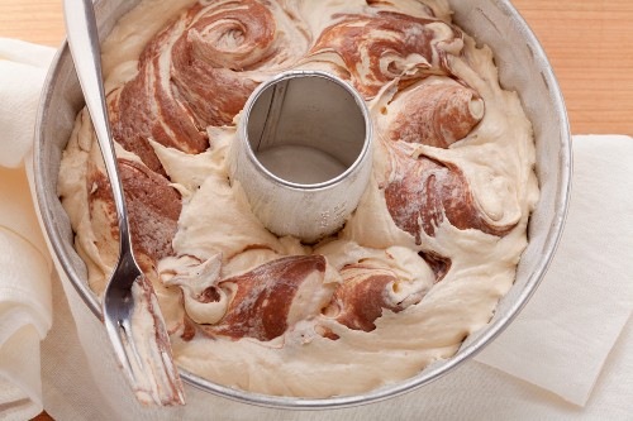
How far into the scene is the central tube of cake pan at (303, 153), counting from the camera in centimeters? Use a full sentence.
The picture puts the central tube of cake pan at (303, 153) at a depth of 79.2cm.
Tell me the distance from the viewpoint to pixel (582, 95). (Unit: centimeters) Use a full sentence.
In this image, the depth of pixel (582, 95) is roughly 90.5cm.
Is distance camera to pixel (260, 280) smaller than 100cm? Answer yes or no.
yes
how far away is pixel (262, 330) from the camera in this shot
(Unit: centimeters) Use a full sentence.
Looking through the camera, pixel (262, 330) is about 72.2cm away.
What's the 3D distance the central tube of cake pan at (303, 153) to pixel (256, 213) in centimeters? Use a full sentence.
The distance of the central tube of cake pan at (303, 153) from pixel (256, 213) is about 6.3cm.
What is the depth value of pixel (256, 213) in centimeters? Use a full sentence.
Measured from the camera, pixel (256, 213) is 74.1cm away.
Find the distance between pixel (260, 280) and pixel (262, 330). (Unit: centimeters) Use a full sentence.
In the real scene, pixel (260, 280) and pixel (262, 330) are separated by 2.4cm, point to point.
